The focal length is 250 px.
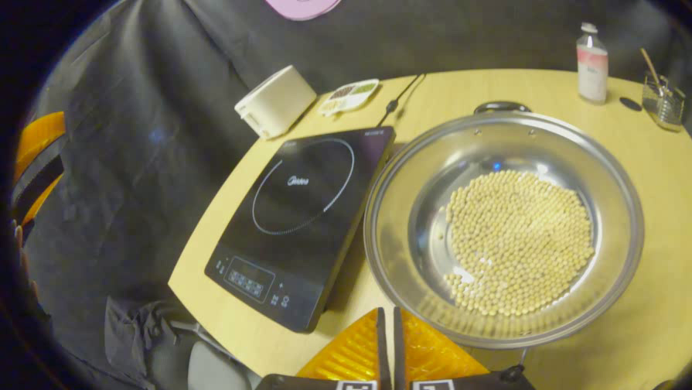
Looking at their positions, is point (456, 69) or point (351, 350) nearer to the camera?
point (351, 350)

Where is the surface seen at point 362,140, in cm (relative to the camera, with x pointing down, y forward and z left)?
(-9.3, 36.3, -2.3)

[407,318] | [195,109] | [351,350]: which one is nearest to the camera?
[351,350]

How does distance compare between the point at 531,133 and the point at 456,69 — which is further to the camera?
the point at 456,69

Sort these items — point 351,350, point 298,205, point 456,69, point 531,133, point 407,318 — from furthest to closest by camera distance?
point 456,69, point 298,205, point 531,133, point 407,318, point 351,350

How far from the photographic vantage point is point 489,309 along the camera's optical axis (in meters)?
0.17

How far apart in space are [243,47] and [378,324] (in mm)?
820

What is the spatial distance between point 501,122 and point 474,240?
155 mm

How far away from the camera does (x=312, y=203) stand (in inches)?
12.68

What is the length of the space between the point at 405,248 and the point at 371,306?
0.09 m

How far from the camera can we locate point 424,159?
0.883 feet

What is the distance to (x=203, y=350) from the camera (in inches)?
21.29

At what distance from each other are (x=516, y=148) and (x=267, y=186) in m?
0.37

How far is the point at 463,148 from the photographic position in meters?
0.26

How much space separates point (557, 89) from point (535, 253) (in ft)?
1.35

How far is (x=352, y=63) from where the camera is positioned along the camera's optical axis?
1.936ft

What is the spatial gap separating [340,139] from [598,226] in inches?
14.87

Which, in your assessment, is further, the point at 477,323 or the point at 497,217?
the point at 497,217

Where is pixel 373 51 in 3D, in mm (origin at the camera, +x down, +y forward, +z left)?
(-416, 533, -54)

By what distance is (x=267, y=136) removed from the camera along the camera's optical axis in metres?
0.63

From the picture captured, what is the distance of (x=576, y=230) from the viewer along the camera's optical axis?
170mm

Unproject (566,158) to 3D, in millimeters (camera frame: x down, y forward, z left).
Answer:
(-52, 189, -235)

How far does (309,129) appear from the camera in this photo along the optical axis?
0.59 metres
